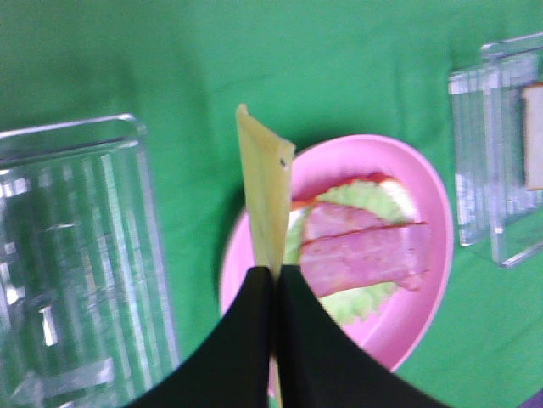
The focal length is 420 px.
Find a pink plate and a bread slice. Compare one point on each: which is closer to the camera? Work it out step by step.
Pink plate: at (389, 335), depth ≈ 36.7 cm
Bread slice: at (532, 93), depth ≈ 41.3 cm
Comparison: 36.7 < 41.3
Closer: pink plate
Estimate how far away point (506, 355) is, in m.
0.477
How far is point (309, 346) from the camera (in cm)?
7.7
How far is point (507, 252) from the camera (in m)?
0.396
